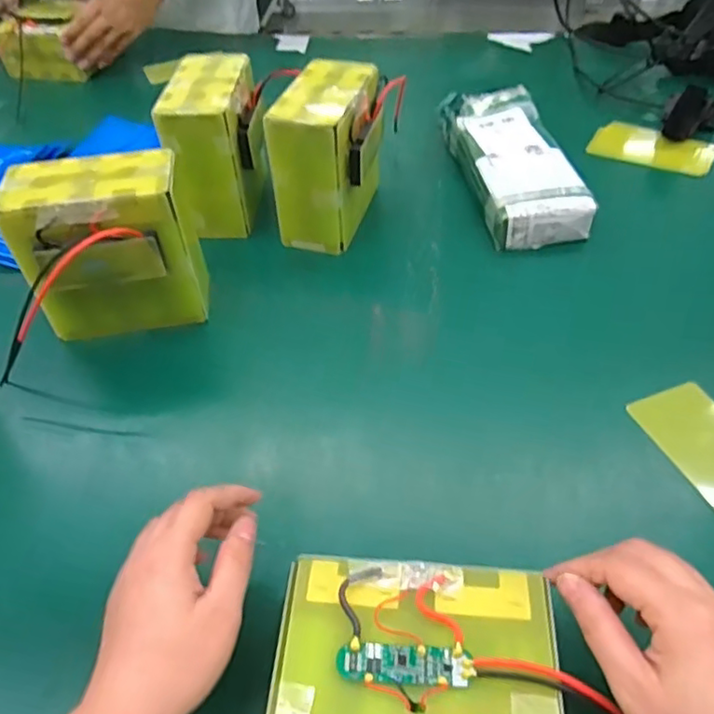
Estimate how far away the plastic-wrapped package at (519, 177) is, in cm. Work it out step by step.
Endpoints: (484, 92), (557, 244)
Actual span: about 19.9 cm
Apparent span = sqrt((557 - 484)^2 + (244 - 92)^2) = 169 px
Focal length: about 610 px
Distance from the camera = focal length * actual span / apparent span = 610 * 19.9 / 169 = 71.8 cm
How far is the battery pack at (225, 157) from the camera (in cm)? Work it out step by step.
Endpoints: (250, 59), (197, 234)
Actual span: about 20.3 cm
Apparent span = sqrt((250 - 197)^2 + (234 - 59)^2) = 183 px
Distance from the camera = focal length * actual span / apparent span = 610 * 20.3 / 183 = 67.7 cm
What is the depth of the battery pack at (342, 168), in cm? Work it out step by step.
Endpoints: (350, 61), (290, 248)
Actual span: about 21.0 cm
Apparent span = sqrt((350 - 290)^2 + (248 - 61)^2) = 196 px
Distance from the camera = focal length * actual span / apparent span = 610 * 21.0 / 196 = 65.4 cm
